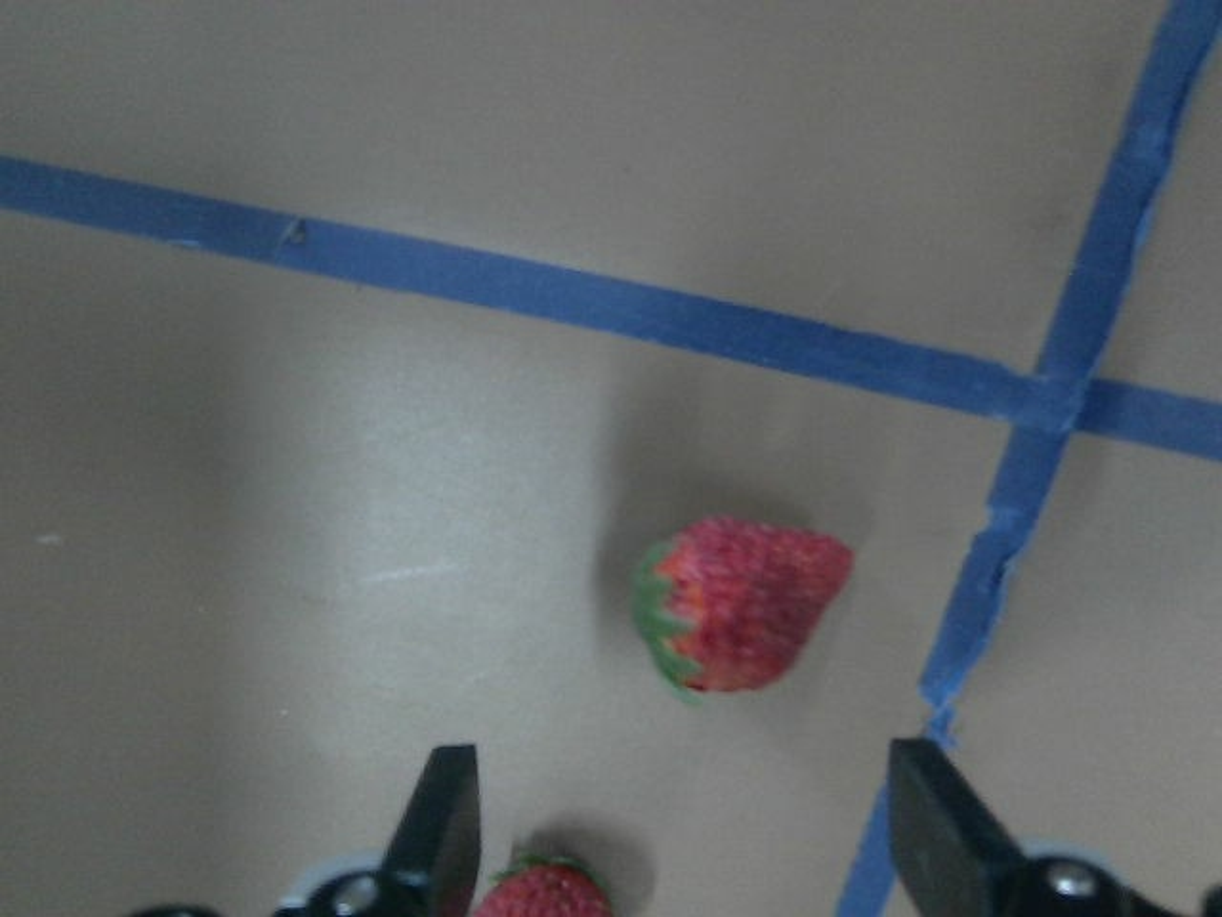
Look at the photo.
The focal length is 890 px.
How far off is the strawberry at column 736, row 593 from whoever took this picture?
15.0 centimeters
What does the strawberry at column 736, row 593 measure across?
3.5 centimeters
